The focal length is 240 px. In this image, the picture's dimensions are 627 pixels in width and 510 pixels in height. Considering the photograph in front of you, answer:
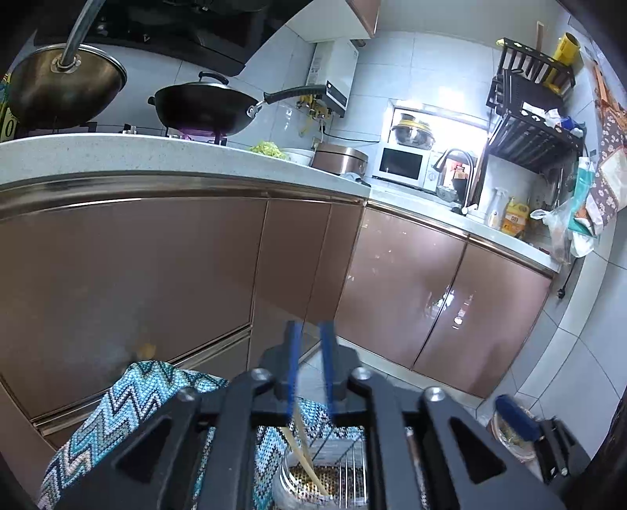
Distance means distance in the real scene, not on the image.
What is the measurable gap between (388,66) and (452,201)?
41.90 inches

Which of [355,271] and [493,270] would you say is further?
[355,271]

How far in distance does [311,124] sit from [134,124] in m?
1.075

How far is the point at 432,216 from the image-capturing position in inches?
32.94

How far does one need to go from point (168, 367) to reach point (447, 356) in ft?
3.429

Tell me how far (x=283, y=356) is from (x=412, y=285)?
3.117 feet

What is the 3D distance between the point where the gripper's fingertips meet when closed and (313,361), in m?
1.055

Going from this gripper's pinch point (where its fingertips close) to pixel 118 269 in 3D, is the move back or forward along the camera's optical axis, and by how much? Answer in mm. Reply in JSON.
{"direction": "forward", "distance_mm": 118}

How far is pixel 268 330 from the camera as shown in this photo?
25.93 inches

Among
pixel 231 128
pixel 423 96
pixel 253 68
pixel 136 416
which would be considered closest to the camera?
pixel 136 416

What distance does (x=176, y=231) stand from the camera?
31.6cm

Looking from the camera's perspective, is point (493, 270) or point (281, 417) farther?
point (493, 270)

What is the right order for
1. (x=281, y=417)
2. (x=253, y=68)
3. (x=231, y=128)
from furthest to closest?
1. (x=253, y=68)
2. (x=231, y=128)
3. (x=281, y=417)

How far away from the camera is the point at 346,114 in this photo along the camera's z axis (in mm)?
1432

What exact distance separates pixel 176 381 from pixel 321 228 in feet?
1.849

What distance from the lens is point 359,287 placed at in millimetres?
1059

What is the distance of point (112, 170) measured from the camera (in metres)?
0.194

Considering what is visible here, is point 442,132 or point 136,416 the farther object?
point 442,132

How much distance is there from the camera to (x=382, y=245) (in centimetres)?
97.1

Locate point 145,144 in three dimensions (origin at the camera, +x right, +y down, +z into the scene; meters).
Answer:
(-0.201, -0.145, 0.215)

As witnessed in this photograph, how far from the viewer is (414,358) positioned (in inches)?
38.42

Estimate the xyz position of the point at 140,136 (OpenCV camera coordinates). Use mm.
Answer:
(-203, -154, 206)

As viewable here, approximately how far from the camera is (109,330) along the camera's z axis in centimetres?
25.2

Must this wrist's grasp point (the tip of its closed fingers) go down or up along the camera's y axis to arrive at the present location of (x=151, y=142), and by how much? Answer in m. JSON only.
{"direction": "up", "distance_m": 0.184}

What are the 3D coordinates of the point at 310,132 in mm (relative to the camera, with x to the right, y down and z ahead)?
(6, -841, 1373)

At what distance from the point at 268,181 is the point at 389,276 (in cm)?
70.8

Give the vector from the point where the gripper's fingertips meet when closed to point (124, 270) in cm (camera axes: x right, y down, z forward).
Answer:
(-25.3, -2.6, 12.5)
